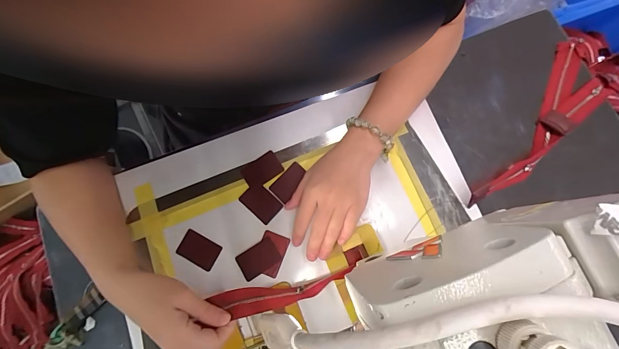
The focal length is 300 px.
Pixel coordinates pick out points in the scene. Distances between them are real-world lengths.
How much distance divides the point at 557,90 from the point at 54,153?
0.66 meters

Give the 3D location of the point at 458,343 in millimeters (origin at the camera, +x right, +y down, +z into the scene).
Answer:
(61, 69, 124)

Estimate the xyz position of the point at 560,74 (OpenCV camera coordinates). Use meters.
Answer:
(0.350, -0.139, 0.421)

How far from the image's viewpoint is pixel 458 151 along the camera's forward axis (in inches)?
15.96

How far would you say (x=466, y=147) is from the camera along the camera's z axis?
15.97 inches

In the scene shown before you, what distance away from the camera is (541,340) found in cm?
10.6

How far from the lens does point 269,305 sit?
1.093 feet

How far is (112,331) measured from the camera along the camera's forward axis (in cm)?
38.3

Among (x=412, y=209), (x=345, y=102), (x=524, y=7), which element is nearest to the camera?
(x=412, y=209)

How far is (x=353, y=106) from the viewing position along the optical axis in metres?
0.43

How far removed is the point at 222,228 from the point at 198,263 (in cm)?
5.3

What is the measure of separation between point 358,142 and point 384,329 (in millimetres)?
251

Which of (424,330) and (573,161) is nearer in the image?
(424,330)

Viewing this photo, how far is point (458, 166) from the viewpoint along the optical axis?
0.40m

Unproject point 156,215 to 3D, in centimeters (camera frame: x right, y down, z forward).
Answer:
(-20.3, 5.5, 40.1)

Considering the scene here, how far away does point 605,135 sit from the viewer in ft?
1.32

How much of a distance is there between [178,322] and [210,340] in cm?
3.6

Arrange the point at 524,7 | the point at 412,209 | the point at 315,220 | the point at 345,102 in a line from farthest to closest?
the point at 524,7 → the point at 345,102 → the point at 412,209 → the point at 315,220

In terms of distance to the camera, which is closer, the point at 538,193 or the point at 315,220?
the point at 315,220

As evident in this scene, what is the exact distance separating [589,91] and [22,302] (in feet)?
3.36

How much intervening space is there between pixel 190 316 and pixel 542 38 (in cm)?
58.2

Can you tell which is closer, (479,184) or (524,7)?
(479,184)

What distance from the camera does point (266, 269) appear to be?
0.38 metres
